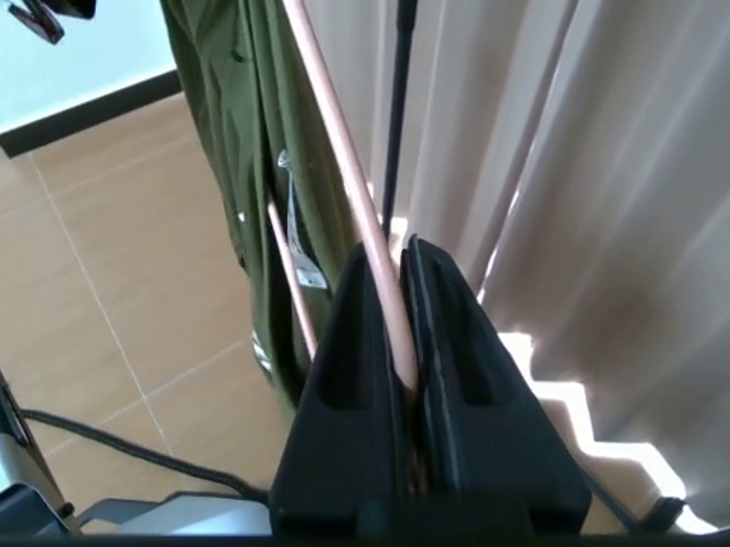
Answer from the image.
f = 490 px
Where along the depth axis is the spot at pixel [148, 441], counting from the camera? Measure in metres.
1.099 m
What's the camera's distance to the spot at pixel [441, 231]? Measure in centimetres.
118.4 cm
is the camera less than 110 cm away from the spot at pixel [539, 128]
yes
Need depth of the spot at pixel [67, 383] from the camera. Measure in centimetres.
117.7 cm
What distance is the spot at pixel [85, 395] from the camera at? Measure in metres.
1.159 m
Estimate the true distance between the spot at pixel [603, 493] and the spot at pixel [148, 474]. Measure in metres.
0.957 m
